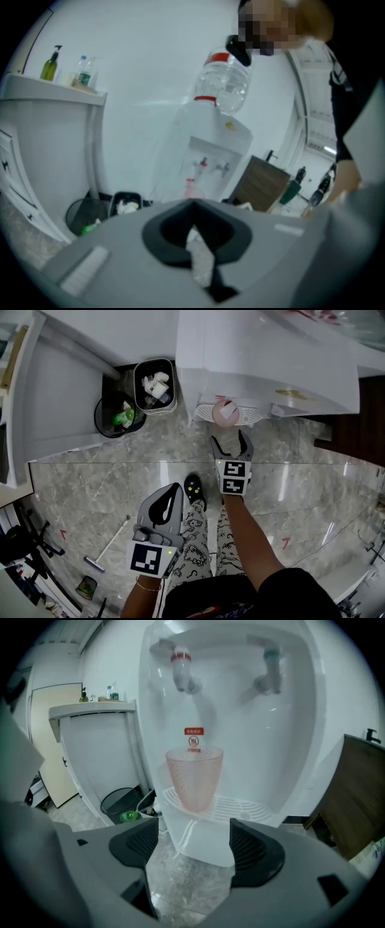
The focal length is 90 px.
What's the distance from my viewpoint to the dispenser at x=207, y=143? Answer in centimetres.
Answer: 28.7 centimetres
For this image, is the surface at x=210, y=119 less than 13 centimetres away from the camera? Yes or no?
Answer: No
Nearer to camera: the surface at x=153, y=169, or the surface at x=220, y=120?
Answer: The surface at x=220, y=120
